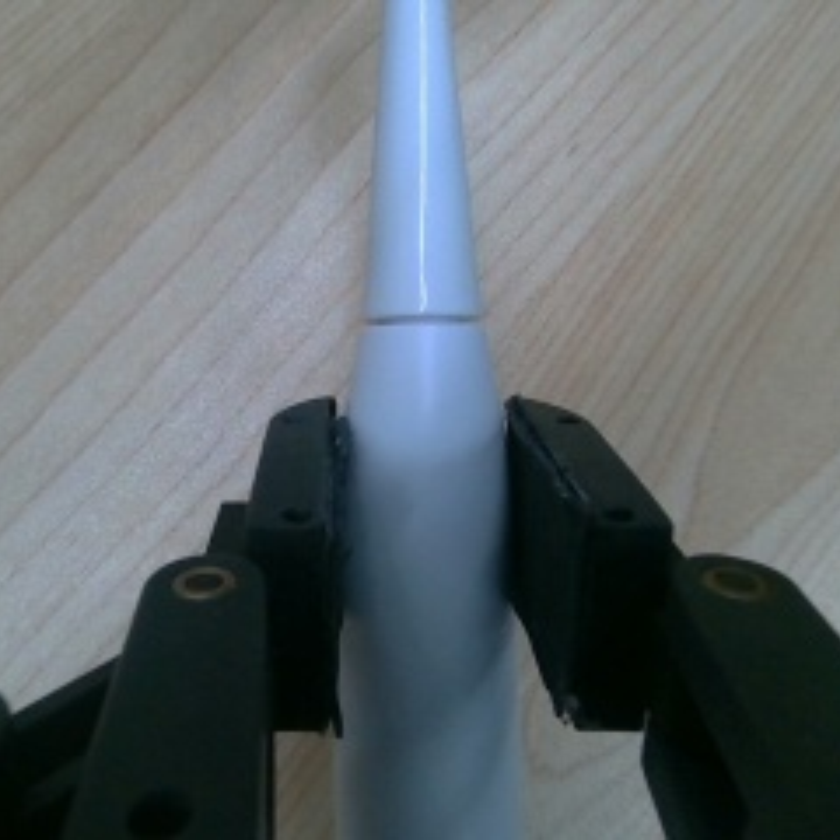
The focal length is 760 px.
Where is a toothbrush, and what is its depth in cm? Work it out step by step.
Location: (428, 747)
Endpoints: (351, 419), (498, 419)
Apparent span = 498 - 351 = 147 px
Actual span: about 1.8 cm
Distance from the camera = focal length * actual span / apparent span = 760 * 1.8 / 147 = 9.3 cm
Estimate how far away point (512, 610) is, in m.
0.10
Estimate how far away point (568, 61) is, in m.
0.14
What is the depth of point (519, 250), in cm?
13.6
